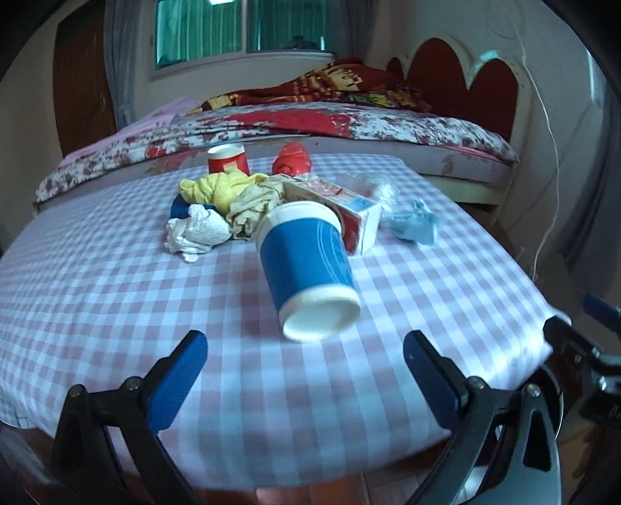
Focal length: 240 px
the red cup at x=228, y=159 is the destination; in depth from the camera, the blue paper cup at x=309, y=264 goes farther
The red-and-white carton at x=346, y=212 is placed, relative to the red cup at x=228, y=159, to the right in this shot.
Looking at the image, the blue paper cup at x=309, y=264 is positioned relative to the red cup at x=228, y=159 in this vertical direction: down.
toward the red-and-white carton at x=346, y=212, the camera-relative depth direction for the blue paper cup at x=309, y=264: farther
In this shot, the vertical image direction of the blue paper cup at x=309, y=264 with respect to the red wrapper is down.
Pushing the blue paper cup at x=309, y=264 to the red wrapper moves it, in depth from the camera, farther
